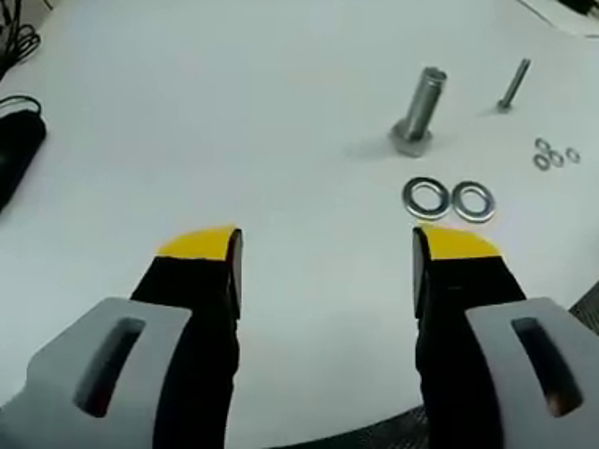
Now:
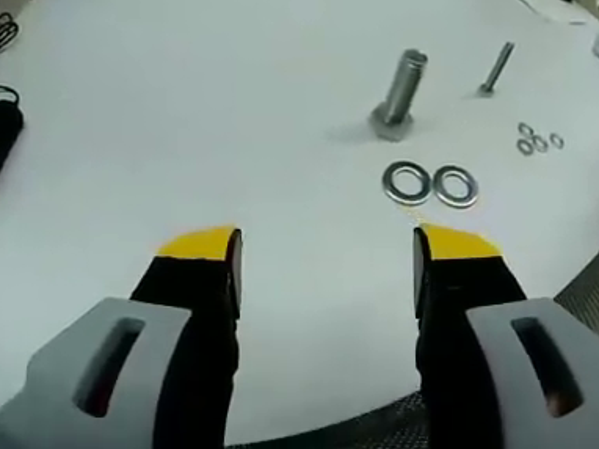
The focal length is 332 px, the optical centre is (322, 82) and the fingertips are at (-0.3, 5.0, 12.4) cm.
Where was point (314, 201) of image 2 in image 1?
[332, 215]
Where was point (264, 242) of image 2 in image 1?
[272, 252]
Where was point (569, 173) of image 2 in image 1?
[585, 187]
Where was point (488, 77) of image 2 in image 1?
[505, 93]
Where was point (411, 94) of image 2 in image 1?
[431, 111]
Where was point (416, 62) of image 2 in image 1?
[435, 79]
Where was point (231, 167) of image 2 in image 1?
[246, 179]
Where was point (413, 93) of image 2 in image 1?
[432, 110]
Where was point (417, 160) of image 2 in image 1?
[436, 175]
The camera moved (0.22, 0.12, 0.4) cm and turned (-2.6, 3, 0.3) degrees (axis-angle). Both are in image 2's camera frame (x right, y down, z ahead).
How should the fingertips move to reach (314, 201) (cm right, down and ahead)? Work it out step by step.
In image 1: (332, 215)
Lens distortion: small
Without the rotation = (332, 215) rotated by (2.6, -3, -0.3) degrees = (315, 198)
Shift in y = 198 - 201 = -3 px, too small to triangulate
Depth by eye ≈ 19.9 cm
Right of the camera ≈ -0.5 cm
Down from the camera ≈ 7.5 cm
Offset = (right, down, depth) - fingertips = (-0.5, 7.5, 19.9) - (-0.3, 5.0, 12.4) = (-0.2, 2.5, 7.5) cm
Between the fingers? no
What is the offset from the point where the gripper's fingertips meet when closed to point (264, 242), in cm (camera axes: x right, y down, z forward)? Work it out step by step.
In image 1: (272, 252)
Lens distortion: too large to triangulate
Depth by eye ≈ 17.2 cm
Right of the camera ≈ -3.3 cm
Down from the camera ≈ 9.1 cm
Offset = (right, down, depth) - fingertips = (-3.3, 9.1, 17.2) - (-0.3, 5.0, 12.4) = (-3.0, 4.1, 4.8) cm
Between the fingers? no
